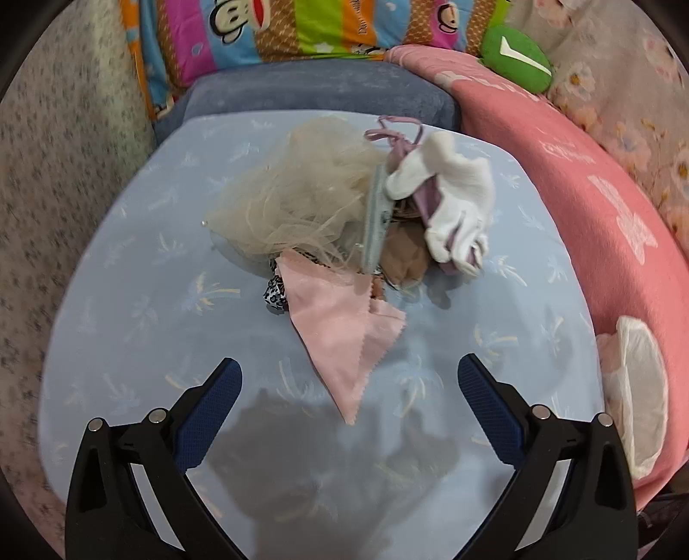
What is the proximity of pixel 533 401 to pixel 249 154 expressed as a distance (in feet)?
1.458

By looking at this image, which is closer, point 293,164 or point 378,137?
point 293,164

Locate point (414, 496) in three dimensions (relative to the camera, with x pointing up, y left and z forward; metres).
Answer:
(-0.157, -0.047, 0.141)

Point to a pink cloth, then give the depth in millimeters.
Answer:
(340,328), 189 millimeters

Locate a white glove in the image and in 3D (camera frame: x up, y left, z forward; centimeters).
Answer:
(457, 194), at (6.7, -8.2, 18.6)

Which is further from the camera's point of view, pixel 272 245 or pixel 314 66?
pixel 314 66

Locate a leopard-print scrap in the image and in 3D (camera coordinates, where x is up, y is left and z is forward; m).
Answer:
[276, 295], at (-0.011, 0.057, 0.197)

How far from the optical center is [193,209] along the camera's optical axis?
10.35 inches

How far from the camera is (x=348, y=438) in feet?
0.539

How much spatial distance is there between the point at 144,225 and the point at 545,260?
506mm

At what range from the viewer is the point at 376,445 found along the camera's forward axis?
0.532 ft

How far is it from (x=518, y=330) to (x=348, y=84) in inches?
25.70

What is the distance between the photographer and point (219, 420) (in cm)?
8.4

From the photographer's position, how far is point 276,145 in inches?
13.16

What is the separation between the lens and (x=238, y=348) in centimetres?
19.2

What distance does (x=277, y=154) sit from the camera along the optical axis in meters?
0.322

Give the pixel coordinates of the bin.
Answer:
(637, 388)

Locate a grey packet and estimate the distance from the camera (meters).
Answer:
(375, 224), 0.176 meters

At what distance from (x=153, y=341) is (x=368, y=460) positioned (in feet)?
0.665

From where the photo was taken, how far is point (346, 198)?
17.7 centimetres

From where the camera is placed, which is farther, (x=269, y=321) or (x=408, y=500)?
(x=269, y=321)

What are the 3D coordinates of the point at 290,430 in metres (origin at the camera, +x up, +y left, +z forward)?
(-0.106, 0.042, 0.164)

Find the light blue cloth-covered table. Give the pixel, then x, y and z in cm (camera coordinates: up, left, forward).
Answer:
[142, 310], at (-2.8, 19.9, 19.6)
